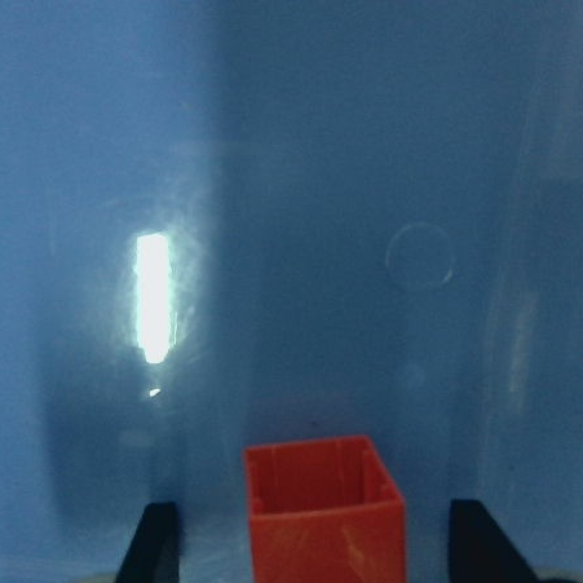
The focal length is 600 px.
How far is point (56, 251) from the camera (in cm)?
13.2
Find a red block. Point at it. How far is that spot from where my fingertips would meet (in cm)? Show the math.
Where the fingertips would meet: pixel (311, 527), depth ≈ 16.0 cm
Red block: pixel (326, 498), depth ≈ 14.2 cm
Ahead = object depth - fingertip depth = 14.2 - 16.0 = -1.8 cm
Right of the fingertips ≈ 0.2 cm
Down from the fingertips ≈ -1.4 cm
Distance = sqrt(ahead^2 + right^2 + down^2) = sqrt((-1.8)^2 + 0.2^2 + (-1.4)^2) = 2.3 cm
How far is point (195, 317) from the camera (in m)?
0.14
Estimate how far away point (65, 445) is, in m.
0.14
